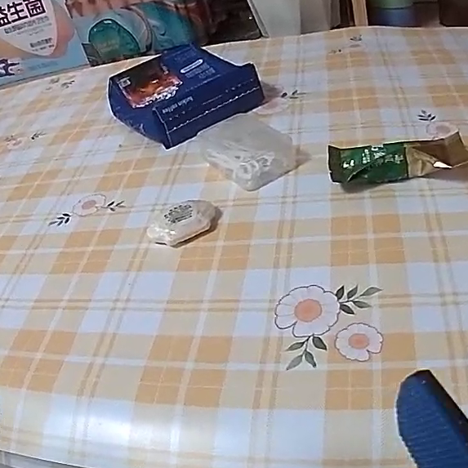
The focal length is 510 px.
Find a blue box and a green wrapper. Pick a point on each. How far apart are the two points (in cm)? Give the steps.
Blue box: at (167, 108), depth ~ 46.4 cm
Green wrapper: at (376, 163), depth ~ 35.4 cm
Difference across the image ~ 17.4 cm
Depth difference = 46.4 - 35.4 = 11.0 cm
Straight-line distance = sqrt(difference across the image**2 + depth difference**2) = sqrt(17.4**2 + 11.0**2) = 20.6 cm
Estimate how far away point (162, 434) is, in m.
0.259
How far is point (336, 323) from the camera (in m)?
0.282
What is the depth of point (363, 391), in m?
0.243
